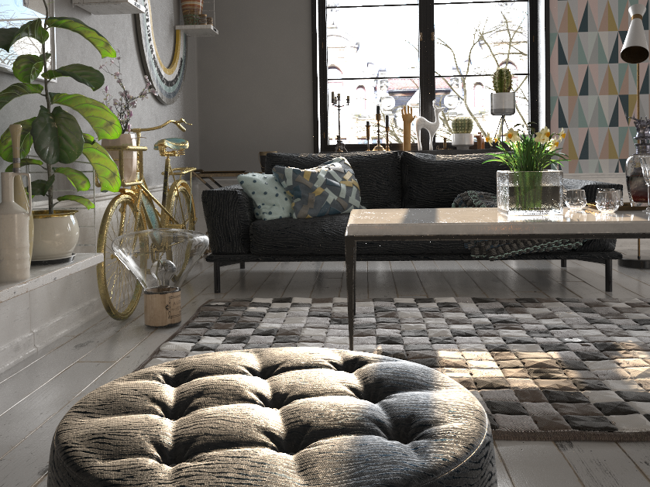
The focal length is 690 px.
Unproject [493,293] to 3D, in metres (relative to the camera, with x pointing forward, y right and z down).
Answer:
(3.76, 0.91, 0.27)

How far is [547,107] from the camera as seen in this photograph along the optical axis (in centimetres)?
523

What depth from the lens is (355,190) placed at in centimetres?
414

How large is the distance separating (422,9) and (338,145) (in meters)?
1.30

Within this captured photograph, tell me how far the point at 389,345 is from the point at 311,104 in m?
3.06

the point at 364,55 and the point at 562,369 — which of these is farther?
the point at 364,55

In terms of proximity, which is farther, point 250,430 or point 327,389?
point 327,389

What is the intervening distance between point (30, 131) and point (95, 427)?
59.3 inches

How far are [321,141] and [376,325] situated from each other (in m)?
2.83

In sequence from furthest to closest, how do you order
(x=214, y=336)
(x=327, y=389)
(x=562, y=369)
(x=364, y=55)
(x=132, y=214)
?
(x=364, y=55) → (x=132, y=214) → (x=214, y=336) → (x=562, y=369) → (x=327, y=389)

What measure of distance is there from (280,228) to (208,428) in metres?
2.77

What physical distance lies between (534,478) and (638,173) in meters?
1.74

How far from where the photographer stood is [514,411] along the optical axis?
6.61 feet

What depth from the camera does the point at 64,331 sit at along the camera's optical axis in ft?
9.89

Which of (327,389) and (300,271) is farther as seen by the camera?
(300,271)

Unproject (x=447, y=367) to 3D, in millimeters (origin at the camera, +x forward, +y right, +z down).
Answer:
(2425, 421, 424)

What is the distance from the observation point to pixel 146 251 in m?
2.91

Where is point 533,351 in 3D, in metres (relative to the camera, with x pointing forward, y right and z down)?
(2.61, 0.77, 0.40)

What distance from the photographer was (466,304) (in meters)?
3.42

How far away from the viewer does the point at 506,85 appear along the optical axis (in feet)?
17.1

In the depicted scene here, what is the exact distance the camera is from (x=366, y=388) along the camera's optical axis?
1.27 metres

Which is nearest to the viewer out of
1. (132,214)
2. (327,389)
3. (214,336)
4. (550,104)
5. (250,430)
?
(250,430)

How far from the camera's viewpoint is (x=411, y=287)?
397cm
